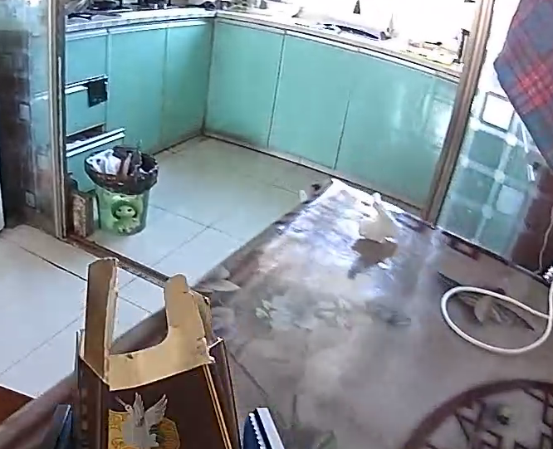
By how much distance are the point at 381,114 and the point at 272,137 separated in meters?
0.66

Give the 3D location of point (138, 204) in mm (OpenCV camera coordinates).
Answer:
(-524, -81, 1907)

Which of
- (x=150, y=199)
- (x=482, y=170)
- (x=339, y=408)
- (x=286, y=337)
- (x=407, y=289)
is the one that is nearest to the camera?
(x=339, y=408)

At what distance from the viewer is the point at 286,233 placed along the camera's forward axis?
1.966 feet

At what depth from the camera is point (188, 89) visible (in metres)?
2.74

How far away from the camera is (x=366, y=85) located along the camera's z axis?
2.55 m

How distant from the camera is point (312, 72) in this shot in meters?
2.65

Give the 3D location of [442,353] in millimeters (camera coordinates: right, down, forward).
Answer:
(164, 116, 463)

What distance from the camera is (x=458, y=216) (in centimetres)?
120.0

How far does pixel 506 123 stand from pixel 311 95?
5.688ft

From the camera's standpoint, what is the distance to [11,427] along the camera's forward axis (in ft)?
0.96

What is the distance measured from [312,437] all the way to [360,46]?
242.0 cm

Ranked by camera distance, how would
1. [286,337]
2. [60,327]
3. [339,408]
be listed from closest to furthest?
[339,408], [286,337], [60,327]

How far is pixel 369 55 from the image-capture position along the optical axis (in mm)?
2482

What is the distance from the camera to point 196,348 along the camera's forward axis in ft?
0.36

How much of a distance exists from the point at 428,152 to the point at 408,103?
0.26m

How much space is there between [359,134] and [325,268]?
2221 mm

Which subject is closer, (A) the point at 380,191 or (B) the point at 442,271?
(B) the point at 442,271

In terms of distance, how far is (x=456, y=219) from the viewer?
3.960 ft

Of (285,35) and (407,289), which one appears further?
(285,35)

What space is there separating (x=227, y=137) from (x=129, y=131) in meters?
0.75

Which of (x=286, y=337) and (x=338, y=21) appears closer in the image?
(x=286, y=337)

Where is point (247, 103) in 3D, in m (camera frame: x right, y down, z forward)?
(-0.149, -0.693, 2.873)
